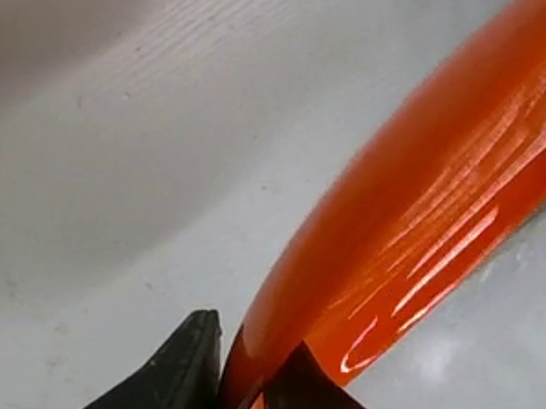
Query: Camera distance of point (391, 76), in cm?
Result: 35.0 centimetres
Query: Camera distance of point (136, 332), in cm?
Result: 34.5 centimetres
Query: Camera distance of point (303, 193), in cm?
Result: 35.8 centimetres
Query: Camera distance of point (158, 162), in cm?
Result: 30.4 centimetres
Query: Camera distance of point (352, 145), in cm?
Result: 35.9 centimetres
